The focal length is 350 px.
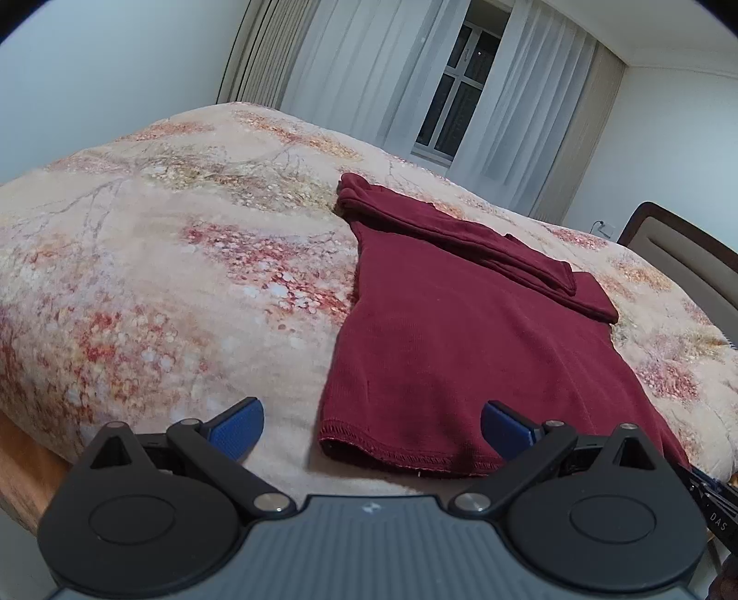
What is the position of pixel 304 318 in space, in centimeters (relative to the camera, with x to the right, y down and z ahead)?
(-4.0, -0.1, 19.8)

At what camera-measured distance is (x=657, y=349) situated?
518 mm

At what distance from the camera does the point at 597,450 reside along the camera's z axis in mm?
80

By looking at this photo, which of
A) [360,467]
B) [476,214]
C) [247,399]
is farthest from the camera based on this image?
[476,214]

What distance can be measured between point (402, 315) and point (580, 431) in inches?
5.71

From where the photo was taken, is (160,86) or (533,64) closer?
(160,86)

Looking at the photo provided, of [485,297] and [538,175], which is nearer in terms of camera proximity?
[485,297]

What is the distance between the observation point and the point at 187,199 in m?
0.270

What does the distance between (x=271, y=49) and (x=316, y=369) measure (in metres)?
2.894

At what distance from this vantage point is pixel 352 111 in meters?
2.345

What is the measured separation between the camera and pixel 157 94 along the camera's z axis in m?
1.343

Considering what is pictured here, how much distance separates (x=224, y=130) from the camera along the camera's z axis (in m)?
0.502

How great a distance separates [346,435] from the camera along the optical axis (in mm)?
142

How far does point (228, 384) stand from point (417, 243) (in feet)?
0.998

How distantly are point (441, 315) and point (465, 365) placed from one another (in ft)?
0.167

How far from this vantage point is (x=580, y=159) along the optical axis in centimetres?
247.7

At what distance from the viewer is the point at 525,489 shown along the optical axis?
0.213 ft

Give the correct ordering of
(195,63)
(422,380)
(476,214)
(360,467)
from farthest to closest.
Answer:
(195,63) → (476,214) → (422,380) → (360,467)

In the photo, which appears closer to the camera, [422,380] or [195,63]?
[422,380]

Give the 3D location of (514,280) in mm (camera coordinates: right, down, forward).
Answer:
(192, -54, 437)

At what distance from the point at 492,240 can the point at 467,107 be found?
3.208 meters

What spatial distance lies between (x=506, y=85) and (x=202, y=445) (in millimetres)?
3129

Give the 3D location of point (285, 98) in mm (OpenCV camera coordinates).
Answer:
(-699, -1764, 2247)
